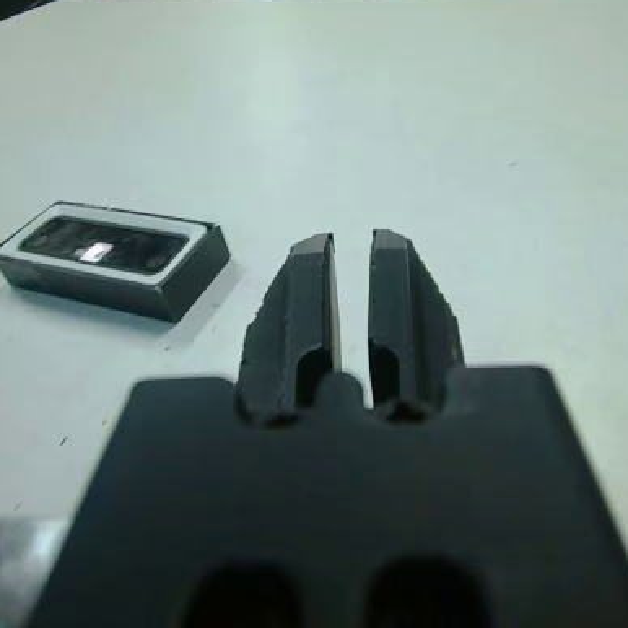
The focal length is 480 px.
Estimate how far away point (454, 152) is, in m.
0.31
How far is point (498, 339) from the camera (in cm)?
19.2
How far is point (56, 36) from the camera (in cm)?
64.2
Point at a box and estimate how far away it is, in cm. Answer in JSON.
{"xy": [126, 261], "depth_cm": 22.1}
